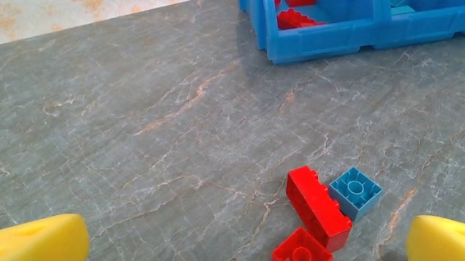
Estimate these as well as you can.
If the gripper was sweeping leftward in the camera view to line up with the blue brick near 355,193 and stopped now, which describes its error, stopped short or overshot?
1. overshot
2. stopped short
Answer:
1
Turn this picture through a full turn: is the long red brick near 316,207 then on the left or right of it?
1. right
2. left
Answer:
1
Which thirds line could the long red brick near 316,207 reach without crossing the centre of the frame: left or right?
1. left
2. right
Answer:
2
